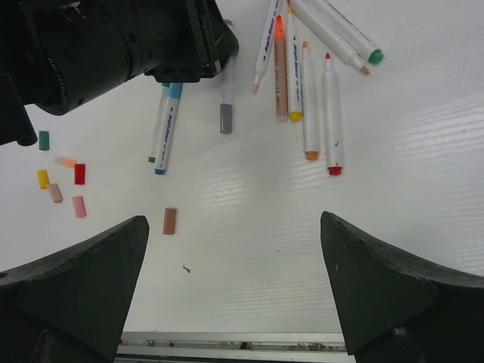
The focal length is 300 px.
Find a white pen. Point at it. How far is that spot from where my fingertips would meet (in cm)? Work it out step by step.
Where the fingertips would meet: pixel (232, 222), depth ~ 14.9 cm
White pen: pixel (331, 106), depth ~ 26.7 cm
Forward = object depth - fingertip depth = 26.7 - 14.9 = 11.8 cm
Right of the fingertips ~ 8.4 cm
Down from the fingertips ~ -8.8 cm
Straight-line distance = sqrt(forward**2 + right**2 + down**2) = sqrt(11.8**2 + 8.4**2 + (-8.8)**2) = 16.9 cm
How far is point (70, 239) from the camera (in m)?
0.44
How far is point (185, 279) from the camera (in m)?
0.34
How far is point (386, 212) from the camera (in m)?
0.25
